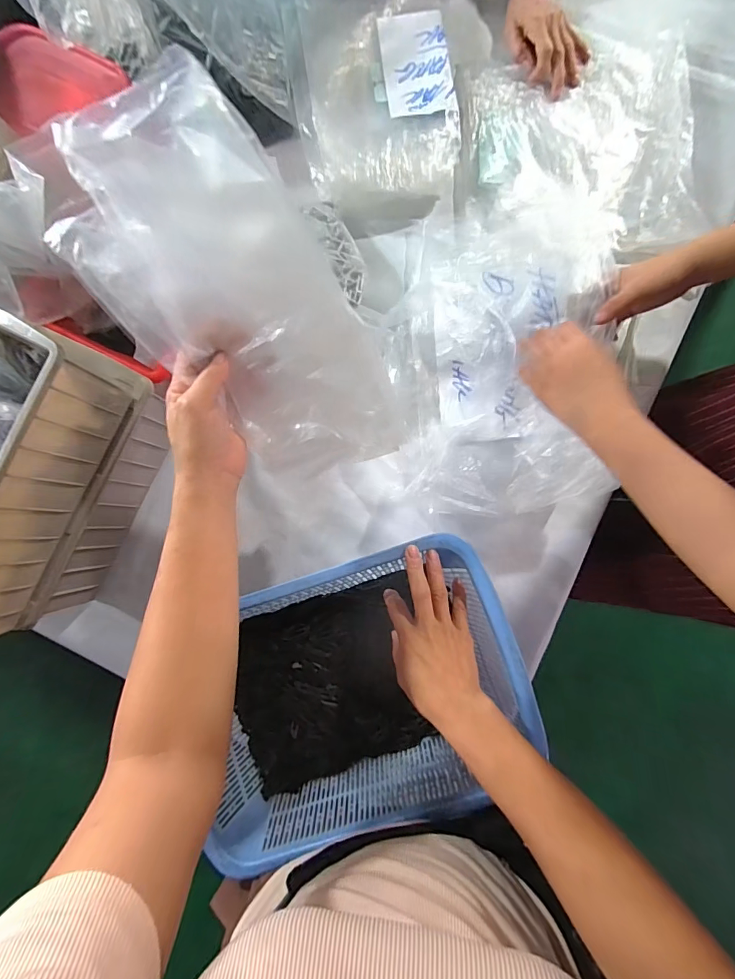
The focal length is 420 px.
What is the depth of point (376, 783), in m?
0.419
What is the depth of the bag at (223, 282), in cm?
31.9
